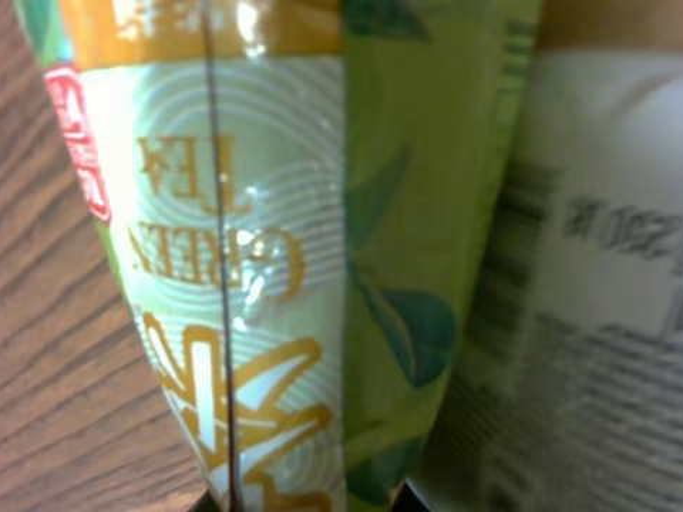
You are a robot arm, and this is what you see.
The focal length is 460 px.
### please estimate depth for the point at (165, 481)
13.4 centimeters

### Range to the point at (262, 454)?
6.0 centimeters

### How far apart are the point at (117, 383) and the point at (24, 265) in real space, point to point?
4.2 centimeters

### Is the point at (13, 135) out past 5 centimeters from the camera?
yes

